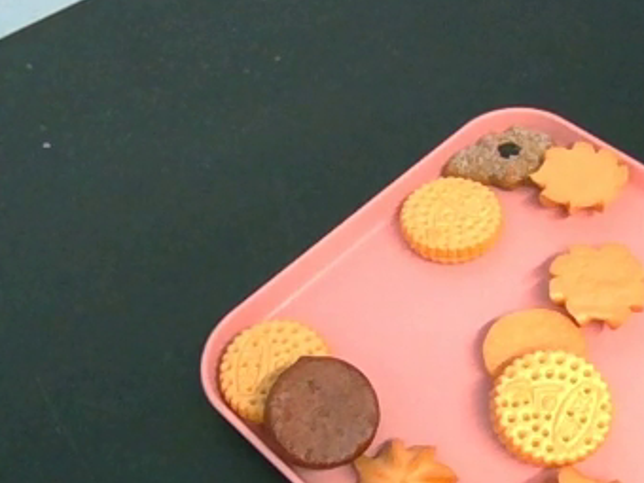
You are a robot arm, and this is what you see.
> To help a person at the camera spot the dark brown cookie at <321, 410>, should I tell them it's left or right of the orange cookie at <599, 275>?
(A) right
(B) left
B
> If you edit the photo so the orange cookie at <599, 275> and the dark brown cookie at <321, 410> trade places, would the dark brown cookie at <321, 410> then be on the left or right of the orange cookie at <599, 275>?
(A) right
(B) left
A
